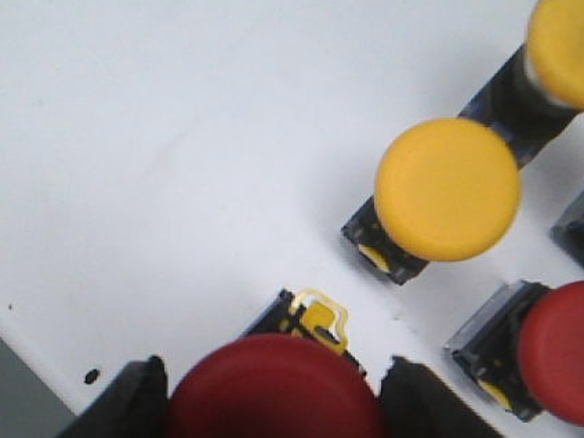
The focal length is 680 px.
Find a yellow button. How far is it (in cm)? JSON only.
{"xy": [446, 187], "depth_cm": 18.0}
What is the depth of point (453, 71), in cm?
26.3
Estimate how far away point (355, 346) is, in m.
0.251
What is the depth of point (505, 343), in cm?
21.3
